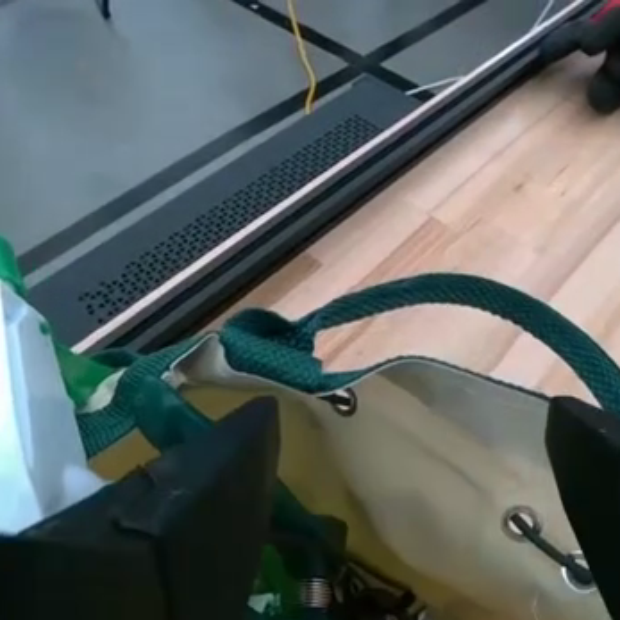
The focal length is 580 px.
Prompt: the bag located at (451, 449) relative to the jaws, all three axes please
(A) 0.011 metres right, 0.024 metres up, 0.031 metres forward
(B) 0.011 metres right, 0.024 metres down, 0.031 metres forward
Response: B

